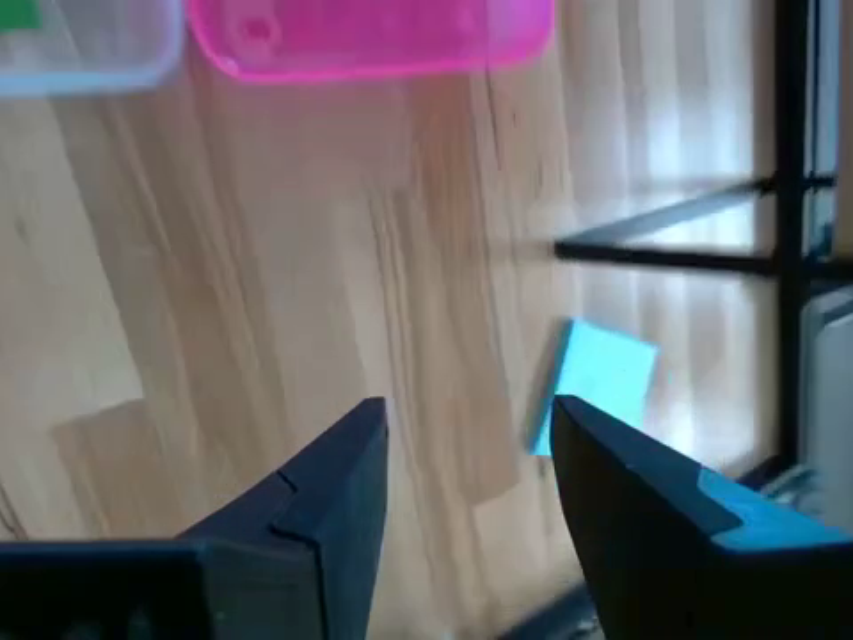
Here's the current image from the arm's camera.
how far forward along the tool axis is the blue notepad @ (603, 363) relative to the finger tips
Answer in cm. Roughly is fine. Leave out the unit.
21
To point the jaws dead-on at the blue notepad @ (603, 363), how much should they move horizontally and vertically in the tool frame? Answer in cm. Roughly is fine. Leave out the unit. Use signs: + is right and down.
(+9, +9)
